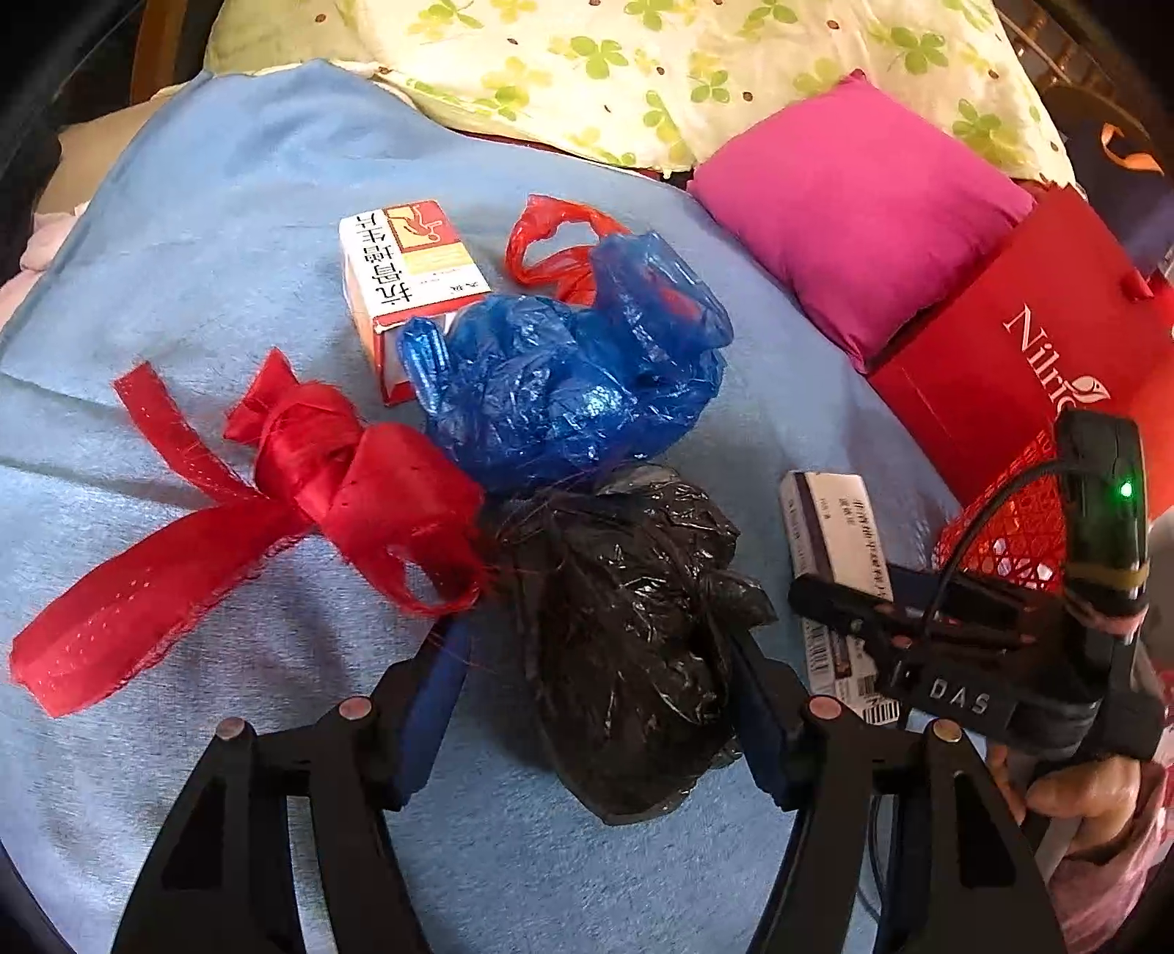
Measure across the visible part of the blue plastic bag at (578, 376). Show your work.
Real span ≈ 5.4 cm
Edges: (545, 297), (616, 465)
Apparent span = √((616 - 545)² + (465 - 297)²) = 182 px
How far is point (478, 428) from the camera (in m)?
0.118
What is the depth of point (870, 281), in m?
0.329
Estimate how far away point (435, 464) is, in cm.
10.5
